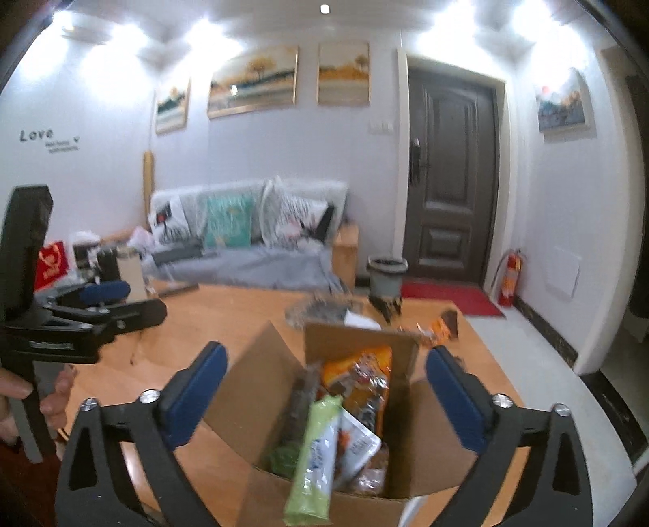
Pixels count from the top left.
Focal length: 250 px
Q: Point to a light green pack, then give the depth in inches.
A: (316, 458), 6.4 inches
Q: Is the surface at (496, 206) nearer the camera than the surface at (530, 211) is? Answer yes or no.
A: No.
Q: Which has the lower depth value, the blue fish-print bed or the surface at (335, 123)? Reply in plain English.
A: I can't spot any blue fish-print bed.
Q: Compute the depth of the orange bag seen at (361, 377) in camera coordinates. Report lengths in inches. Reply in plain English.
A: Estimated at 9.2 inches.
